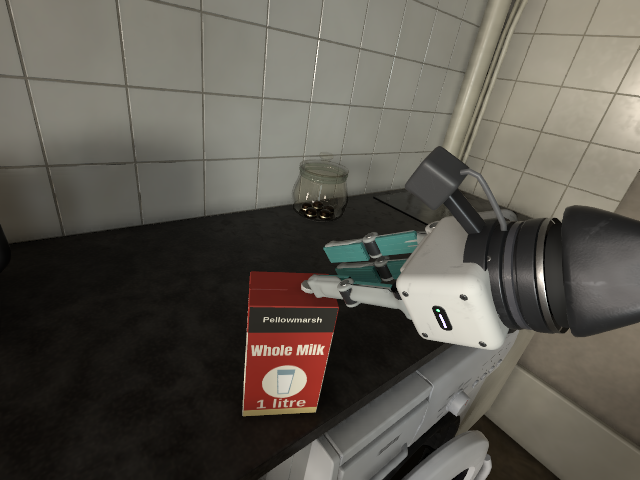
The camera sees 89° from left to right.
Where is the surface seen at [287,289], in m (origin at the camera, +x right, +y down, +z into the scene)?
(-0.034, 0.052, 0.342)

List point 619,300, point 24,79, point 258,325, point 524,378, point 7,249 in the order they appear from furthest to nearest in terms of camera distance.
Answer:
1. point 524,378
2. point 24,79
3. point 7,249
4. point 258,325
5. point 619,300

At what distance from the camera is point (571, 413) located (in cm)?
121.7

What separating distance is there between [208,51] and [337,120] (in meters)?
0.401

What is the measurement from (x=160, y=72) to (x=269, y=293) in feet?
1.822

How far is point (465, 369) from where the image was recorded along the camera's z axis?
624 mm

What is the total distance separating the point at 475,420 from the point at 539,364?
345mm

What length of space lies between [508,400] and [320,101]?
142.3 cm

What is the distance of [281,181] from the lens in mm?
936

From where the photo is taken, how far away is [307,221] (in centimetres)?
90.5

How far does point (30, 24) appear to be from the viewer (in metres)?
0.510

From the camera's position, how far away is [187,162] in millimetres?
751

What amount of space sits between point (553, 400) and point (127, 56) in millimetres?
1700

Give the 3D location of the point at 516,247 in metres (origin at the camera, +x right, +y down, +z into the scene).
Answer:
(0.102, 0.004, 0.170)

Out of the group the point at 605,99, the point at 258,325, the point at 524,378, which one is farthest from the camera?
the point at 524,378

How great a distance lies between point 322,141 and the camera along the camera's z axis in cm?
96.1

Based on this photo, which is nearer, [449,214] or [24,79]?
[24,79]

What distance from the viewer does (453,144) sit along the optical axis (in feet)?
4.302

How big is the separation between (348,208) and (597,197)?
813 mm

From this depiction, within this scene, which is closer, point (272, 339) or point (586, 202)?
point (272, 339)

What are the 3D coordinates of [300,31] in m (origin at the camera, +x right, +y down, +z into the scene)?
(-0.046, -0.492, 0.774)

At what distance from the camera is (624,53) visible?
3.144 ft

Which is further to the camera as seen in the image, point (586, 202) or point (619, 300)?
point (586, 202)
